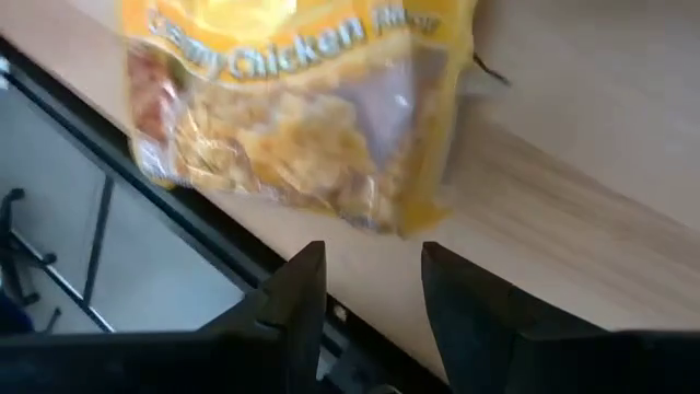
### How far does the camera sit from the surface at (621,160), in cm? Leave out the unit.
10.2

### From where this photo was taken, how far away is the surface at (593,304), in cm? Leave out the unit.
11.4

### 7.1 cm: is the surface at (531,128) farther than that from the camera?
yes

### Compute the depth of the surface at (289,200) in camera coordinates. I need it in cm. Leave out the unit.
11.9

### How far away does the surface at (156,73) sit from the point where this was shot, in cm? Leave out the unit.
13.1

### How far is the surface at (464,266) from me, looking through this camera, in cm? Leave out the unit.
8.4

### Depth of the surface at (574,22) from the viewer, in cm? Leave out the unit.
10.0

